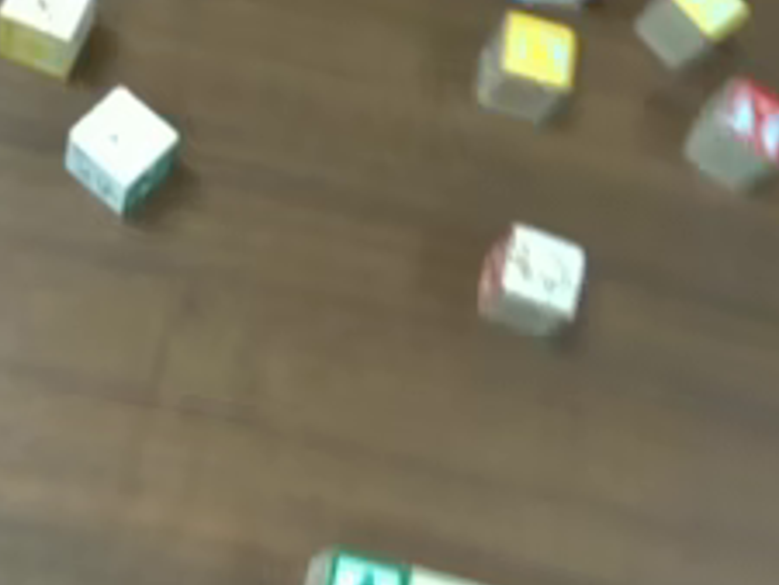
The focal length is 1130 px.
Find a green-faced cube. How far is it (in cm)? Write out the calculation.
Position in the image: (122, 154)
Edges: (86, 114), (157, 185)
Size in pixels = sqrt((157 - 86)^2 + (185 - 114)^2) = 100 px
Actual size ≈ 3.8 cm
Depth = focal length * actual size / size in pixels = 1130 * 3.8 / 100 = 42.9 cm
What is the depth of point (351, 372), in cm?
44.6
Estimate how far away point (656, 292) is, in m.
0.486
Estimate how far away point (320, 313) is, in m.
0.451
